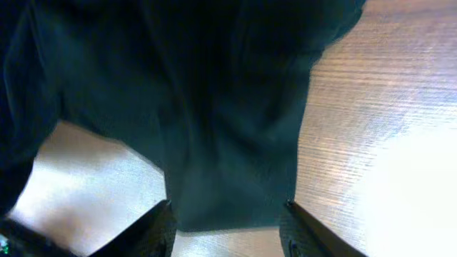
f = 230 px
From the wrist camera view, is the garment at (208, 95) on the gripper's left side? yep
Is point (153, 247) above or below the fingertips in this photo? below
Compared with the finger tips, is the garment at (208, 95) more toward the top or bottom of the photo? top
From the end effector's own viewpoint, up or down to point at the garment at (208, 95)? up
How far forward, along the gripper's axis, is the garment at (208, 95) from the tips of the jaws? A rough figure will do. 6 cm
